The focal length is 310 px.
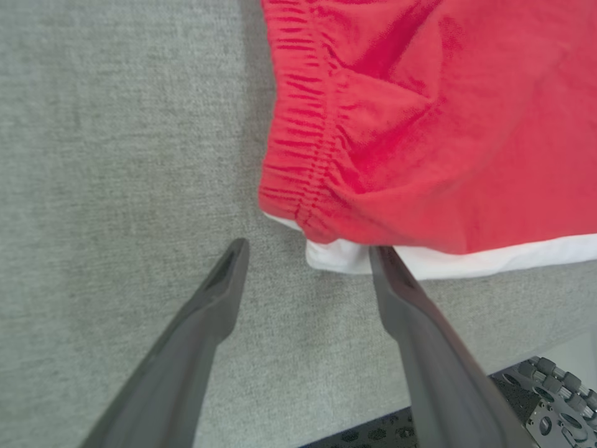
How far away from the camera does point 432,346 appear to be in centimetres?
6.5

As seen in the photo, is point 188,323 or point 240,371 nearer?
point 188,323

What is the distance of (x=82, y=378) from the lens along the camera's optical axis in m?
0.089

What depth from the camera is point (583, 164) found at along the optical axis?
134 millimetres

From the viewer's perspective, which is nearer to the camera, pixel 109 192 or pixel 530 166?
pixel 109 192

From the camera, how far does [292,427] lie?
4.46 inches

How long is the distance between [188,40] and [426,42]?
0.073m

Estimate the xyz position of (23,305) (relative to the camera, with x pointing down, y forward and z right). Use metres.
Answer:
(0.023, 0.083, -0.076)

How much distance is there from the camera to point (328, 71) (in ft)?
0.268

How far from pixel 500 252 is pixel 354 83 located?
3.68 inches

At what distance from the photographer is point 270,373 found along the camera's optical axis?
10.6 centimetres

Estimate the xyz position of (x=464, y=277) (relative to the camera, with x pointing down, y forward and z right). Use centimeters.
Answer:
(2.2, 12.1, 6.7)

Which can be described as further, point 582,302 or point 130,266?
point 582,302

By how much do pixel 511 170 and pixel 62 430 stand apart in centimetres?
18.2

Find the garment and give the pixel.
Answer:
(468,124)

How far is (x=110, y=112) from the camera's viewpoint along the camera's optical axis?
8.5 cm

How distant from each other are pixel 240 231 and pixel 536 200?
0.126 m

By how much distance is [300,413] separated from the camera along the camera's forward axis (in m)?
0.113
